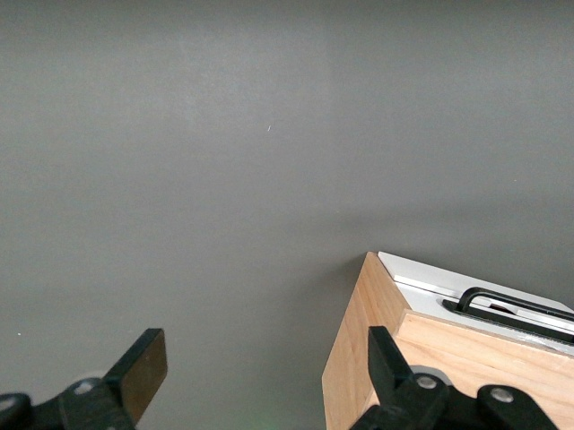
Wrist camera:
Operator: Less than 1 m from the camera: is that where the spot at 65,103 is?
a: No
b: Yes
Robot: b: Yes
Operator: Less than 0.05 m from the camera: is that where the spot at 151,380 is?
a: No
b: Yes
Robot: a: No
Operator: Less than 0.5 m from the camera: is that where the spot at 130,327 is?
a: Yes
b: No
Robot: b: No
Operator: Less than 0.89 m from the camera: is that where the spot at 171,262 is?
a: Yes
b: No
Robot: a: Yes
